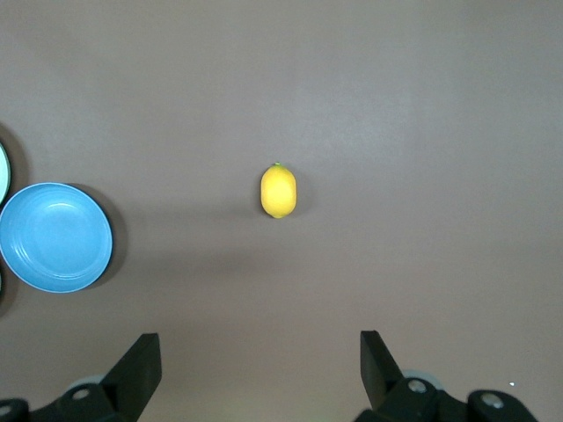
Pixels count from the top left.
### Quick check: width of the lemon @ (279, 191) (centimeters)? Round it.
About 6 cm across.

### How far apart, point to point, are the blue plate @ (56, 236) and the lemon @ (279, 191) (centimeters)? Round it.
approx 41 cm

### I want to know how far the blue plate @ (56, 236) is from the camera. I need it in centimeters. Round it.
Depth: 61 cm.

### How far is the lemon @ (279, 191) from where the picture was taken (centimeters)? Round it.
I'd estimate 55 cm.

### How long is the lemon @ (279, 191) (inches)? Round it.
It measures roughly 4 in.

